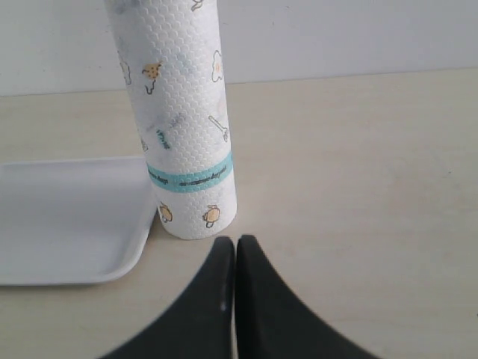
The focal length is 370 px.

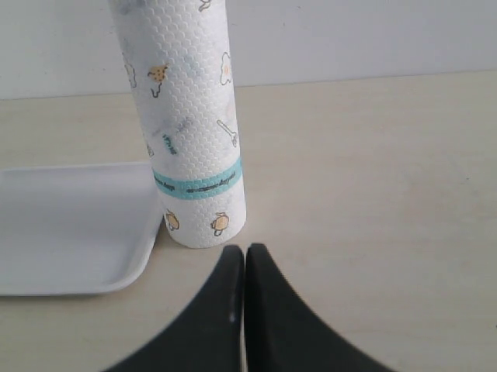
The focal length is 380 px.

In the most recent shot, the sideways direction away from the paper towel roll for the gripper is right.
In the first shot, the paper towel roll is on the left.
